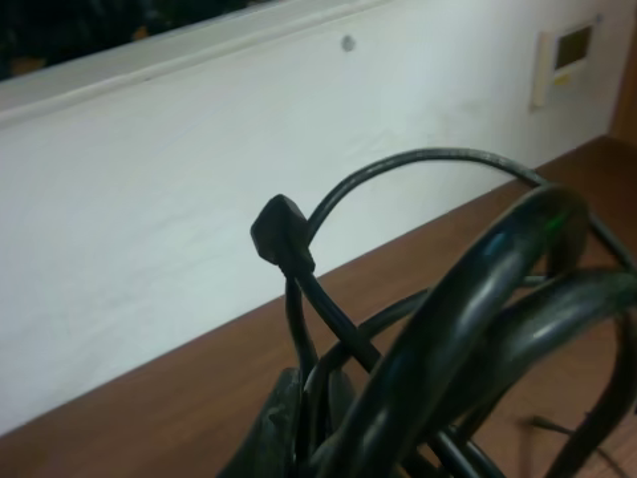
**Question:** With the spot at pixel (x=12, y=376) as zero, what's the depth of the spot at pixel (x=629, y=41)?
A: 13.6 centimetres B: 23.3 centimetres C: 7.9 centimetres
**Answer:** B: 23.3 centimetres

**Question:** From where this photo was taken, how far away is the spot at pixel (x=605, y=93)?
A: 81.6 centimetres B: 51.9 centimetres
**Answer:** A: 81.6 centimetres

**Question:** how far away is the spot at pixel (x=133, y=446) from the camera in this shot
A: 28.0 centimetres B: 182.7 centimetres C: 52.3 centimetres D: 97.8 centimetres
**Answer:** C: 52.3 centimetres

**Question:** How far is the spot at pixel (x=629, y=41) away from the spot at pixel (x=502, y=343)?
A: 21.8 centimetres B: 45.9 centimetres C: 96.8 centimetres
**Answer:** C: 96.8 centimetres

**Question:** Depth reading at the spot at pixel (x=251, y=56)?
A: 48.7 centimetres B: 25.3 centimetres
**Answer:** A: 48.7 centimetres

